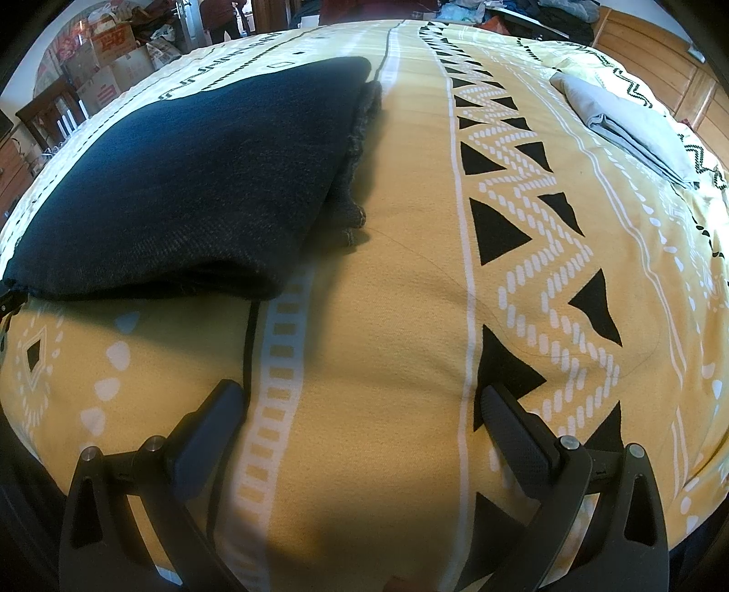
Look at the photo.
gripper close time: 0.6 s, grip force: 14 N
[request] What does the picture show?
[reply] A two-fingered gripper is over a bed with a patterned cover, with a folded dark garment on the left and a folded light grey cloth on the right.
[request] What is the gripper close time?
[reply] 0.6 s
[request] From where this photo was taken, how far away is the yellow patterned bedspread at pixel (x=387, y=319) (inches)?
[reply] 4.4
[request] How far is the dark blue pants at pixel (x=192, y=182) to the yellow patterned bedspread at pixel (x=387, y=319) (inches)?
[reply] 4.2
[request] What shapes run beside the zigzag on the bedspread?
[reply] Black triangles
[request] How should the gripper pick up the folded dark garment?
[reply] Pinch a folded edge and lift slowly
